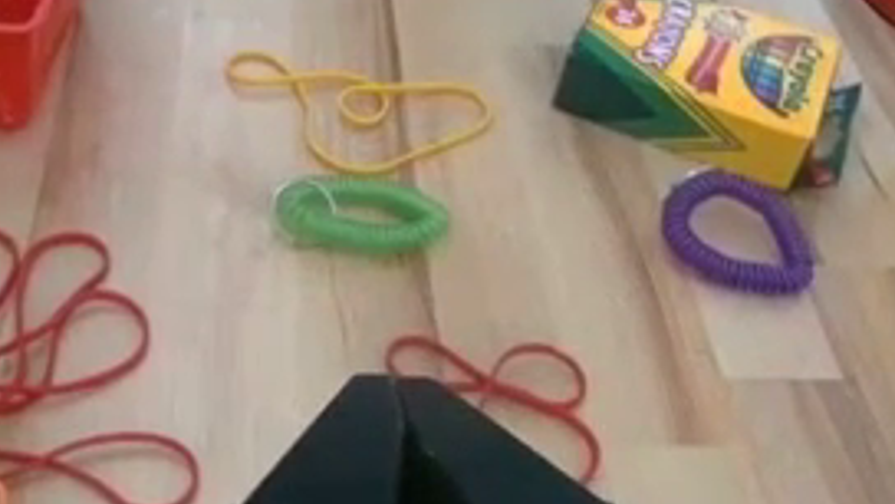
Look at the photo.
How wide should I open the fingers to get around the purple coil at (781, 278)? roughly 5.6 centimeters
